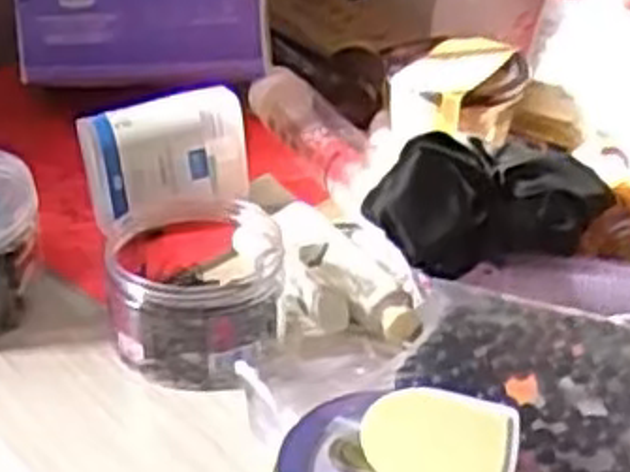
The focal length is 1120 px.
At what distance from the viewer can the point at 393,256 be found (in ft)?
2.058

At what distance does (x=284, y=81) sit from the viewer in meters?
0.671

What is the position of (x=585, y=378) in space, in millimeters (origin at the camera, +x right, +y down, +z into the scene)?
(100, 54, 427)

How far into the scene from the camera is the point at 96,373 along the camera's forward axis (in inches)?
19.77

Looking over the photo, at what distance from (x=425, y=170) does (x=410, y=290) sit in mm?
60

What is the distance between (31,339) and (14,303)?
21mm

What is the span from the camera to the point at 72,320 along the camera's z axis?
531mm

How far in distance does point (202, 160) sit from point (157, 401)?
147 mm

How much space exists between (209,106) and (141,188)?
2.23 inches

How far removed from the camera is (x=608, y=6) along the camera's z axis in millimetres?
668

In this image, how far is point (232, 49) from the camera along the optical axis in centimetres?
67.3

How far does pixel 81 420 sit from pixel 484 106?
277 millimetres

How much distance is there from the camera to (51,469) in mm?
459

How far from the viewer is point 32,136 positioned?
25.86 inches

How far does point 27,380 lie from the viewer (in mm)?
504

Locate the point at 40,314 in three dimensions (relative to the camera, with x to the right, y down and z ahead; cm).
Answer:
(-13.4, 3.9, 53.5)

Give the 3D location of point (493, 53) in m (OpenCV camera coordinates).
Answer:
(0.096, -0.099, 0.626)
